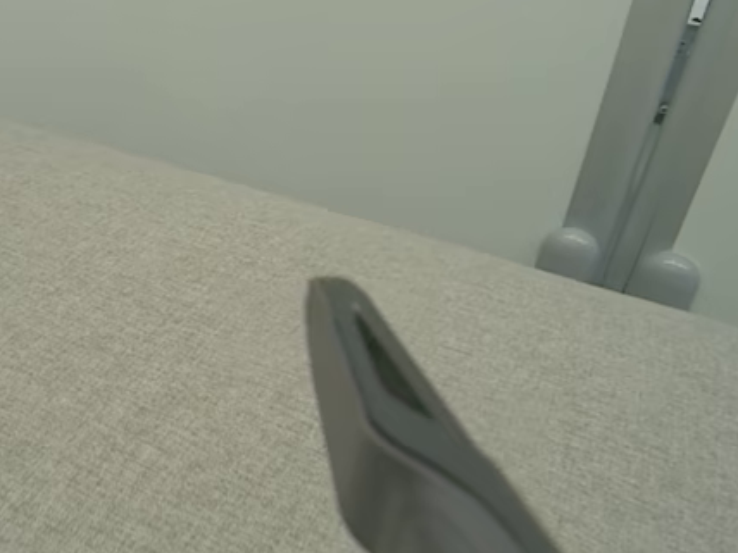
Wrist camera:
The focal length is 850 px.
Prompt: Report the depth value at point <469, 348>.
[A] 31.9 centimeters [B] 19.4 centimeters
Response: A

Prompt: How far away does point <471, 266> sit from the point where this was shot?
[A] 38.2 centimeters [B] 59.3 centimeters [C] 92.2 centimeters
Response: A

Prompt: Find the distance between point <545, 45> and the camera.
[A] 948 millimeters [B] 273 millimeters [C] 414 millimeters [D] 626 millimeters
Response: D

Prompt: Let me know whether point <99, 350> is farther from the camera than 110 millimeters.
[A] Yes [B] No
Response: A

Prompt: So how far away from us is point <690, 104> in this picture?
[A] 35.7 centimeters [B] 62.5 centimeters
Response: B

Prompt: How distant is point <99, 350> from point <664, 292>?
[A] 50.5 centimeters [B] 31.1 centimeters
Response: A

